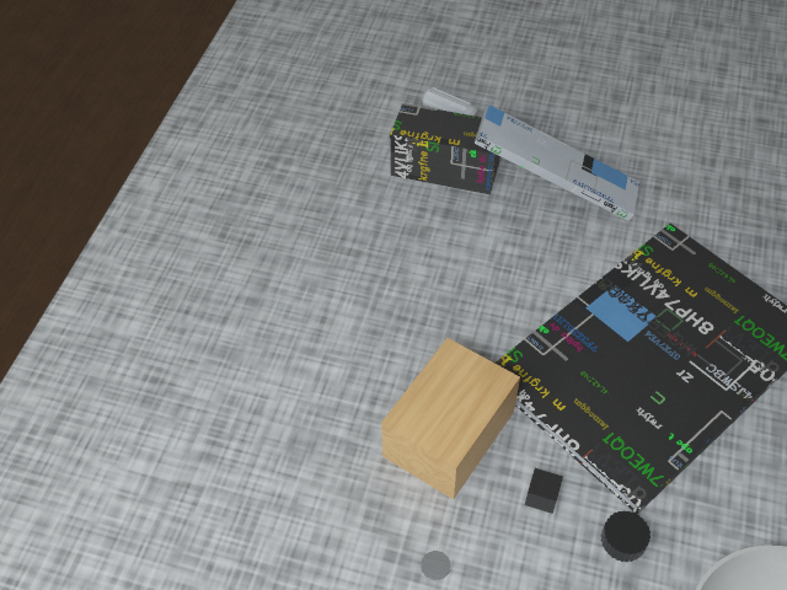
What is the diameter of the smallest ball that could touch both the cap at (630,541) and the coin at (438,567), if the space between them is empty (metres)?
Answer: Roughly 0.115 metres.
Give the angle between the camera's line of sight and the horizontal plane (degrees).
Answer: Roughly 53°.
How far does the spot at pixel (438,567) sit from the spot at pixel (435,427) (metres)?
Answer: Roughly 0.102 metres.
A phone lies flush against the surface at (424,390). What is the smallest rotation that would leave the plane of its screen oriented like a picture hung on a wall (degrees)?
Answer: Roughly 90°.
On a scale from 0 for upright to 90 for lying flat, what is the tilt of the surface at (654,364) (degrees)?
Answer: Roughly 90°.
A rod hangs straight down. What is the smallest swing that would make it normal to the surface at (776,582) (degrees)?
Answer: Roughly 37°.
